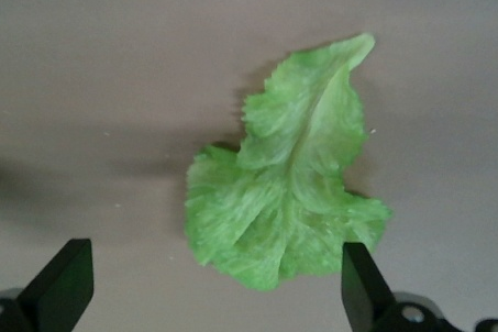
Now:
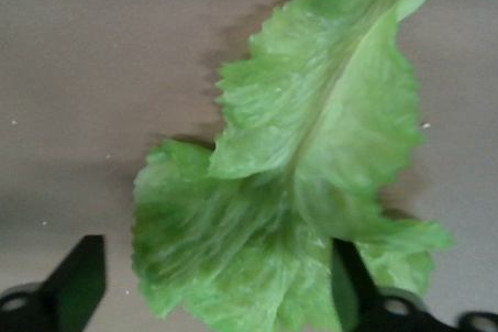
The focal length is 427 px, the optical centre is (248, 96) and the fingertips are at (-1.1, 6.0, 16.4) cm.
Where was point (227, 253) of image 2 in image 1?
[246, 221]
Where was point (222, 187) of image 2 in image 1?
[244, 175]
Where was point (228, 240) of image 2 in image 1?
[246, 212]
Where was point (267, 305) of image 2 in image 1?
[274, 257]
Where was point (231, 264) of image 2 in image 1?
[247, 231]
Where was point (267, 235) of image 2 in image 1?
[273, 210]
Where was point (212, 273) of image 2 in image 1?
[236, 236]
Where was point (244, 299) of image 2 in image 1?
[258, 255]
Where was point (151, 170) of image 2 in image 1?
[197, 165]
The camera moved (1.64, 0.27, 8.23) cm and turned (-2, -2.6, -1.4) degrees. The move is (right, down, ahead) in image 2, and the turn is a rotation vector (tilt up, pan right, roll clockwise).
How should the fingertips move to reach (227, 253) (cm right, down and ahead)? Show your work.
In image 1: (246, 221)
Lens distortion: small
Without the rotation = (246, 221) rotated by (2, 2.6, 1.4) degrees = (262, 205)
Shift in y = 205 − 253 = -48 px
Pixels from centre = 205 − 96 = 109 px
Depth = (focal length × move down − pixels from centre × move ahead) / shift = (427 × 0.27 − 109 × 8.23) / (-48) = (115.29 − 897.07) / (-48) = -781.78 / (-48) = 16.3 cm
Right of the camera = (x − centre x) × depth / focal length = (227 − 248) × 16.3 / 427 = -0.8 cm
Down from the camera = (y − centre y) × depth / focal length = (253 − 96) × 16.3 / 427 = 6.0 cm
From the fingertips = (right, down, depth) − fingertips = (-0.8, 6.0, 16.3) − (-1.1, 6.0, 16.4) = (0.3, 0.0, -0.1) cm
Would closing now pinch that exact spot? yes
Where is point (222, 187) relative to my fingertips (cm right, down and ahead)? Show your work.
In image 1: (244, 175)
Lens distortion: small
Without the rotation = (244, 175) rotated by (2, 2.6, 1.4) degrees = (262, 160)
Shift in x = 262 − 222 = 40 px
Pixels from centre = 262 − 248 = 14 px
Depth = (focal length × move right − pixels from centre × move ahead) / shift = (427 × 1.64 − 14 × 8.23) / 40 = (700.28 − 115.22) / 40 = 585.06 / 40 = 14.6 cm
Right of the camera = (x − centre x) × depth / focal length = (222 − 248) × 14.6 / 427 = -0.9 cm
Down from the camera = (y − centre y) × depth / focal length = (187 − 96) × 14.6 / 427 = 3.1 cm
From the fingertips = (right, down, depth) − fingertips = (-0.9, 3.1, 14.6) − (-1.1, 6.0, 16.4) = (0.2, -2.9, -1.8) cm
Would closing now pinch that exact spot? no
